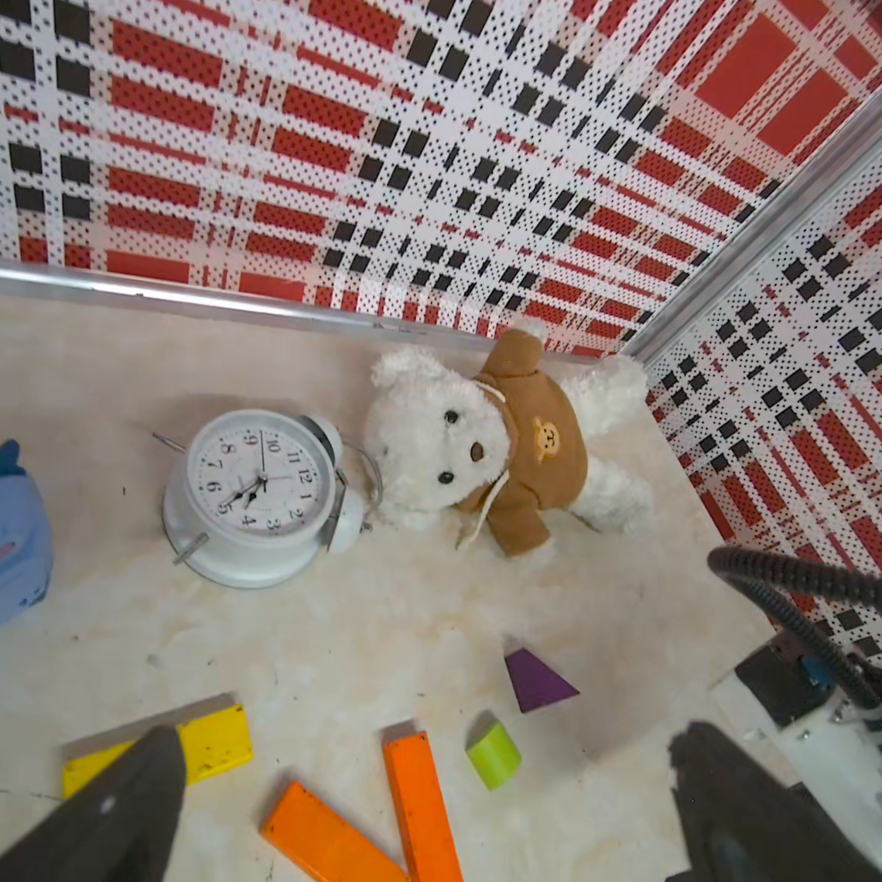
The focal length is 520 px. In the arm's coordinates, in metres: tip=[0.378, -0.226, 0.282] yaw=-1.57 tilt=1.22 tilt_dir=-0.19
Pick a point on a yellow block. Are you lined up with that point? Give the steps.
Yellow block: pixel (216, 736)
Where the gripper would land if lowered vertically: (198, 871)
Error right in the image ~ -0.008 m, after correcting for the viewing angle (in raw pixels, the point is right of the landing spot)
Error up in the image ~ 0.057 m
Image right, in the arm's axes = (cos(yaw), sin(yaw)) = (cos(-1.57), sin(-1.57)) = (0.001, -1.000)
Image up, in the arm's axes = (-sin(yaw), cos(yaw)) = (1.000, 0.001)
Move = error right * image right + error up * image up = -0.008 * (0.001, -1.000) + 0.057 * (1.000, 0.001) = (0.057, 0.008) m
New position = tip + move = (0.378, -0.226) + (0.057, 0.008) = (0.435, -0.218) m
Distance to move = sqrt(0.057**2 + 0.008**2) = 0.058 m
Lined up (within 0.02 m)? 0.058 >= 0.02, so no
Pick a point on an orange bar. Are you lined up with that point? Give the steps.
Orange bar: pixel (324, 846)
Where the gripper would land if lowered vertically: (198, 871)
Error right in the image ~ 0.063 m
Error up in the image ~ 0.012 m
Image right, in the arm's axes = (cos(yaw), sin(yaw)) = (cos(-1.57), sin(-1.57)) = (0.001, -1.000)
Image up, in the arm's axes = (-sin(yaw), cos(yaw)) = (1.000, 0.001)
Move = error right * image right + error up * image up = 0.063 * (0.001, -1.000) + 0.012 * (1.000, 0.001) = (0.012, -0.063) m
New position = tip + move = (0.378, -0.226) + (0.012, -0.063) = (0.390, -0.289) m
Distance to move = sqrt(0.012**2 + (-0.063)**2) = 0.064 m
Lined up (within 0.02 m)? 0.064 >= 0.02, so no
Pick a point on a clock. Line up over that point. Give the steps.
Clock: pixel (258, 500)
Where the gripper would land if lowered vertically: (198, 871)
Error right in the image ~ -0.018 m, after correcting for the viewing angle (in raw pixels, the point is right of the landing spot)
Error up in the image ~ 0.185 m
Image right, in the arm's axes = (cos(yaw), sin(yaw)) = (cos(-1.57), sin(-1.57)) = (0.001, -1.000)
Image up, in the arm's axes = (-sin(yaw), cos(yaw)) = (1.000, 0.001)
Move = error right * image right + error up * image up = -0.018 * (0.001, -1.000) + 0.185 * (1.000, 0.001) = (0.185, 0.018) m
New position = tip + move = (0.378, -0.226) + (0.185, 0.018) = (0.563, -0.208) m
Distance to move = sqrt(0.185**2 + 0.018**2) = 0.186 m
Already lined up (within 0.02 m)? 0.186 >= 0.02, so no
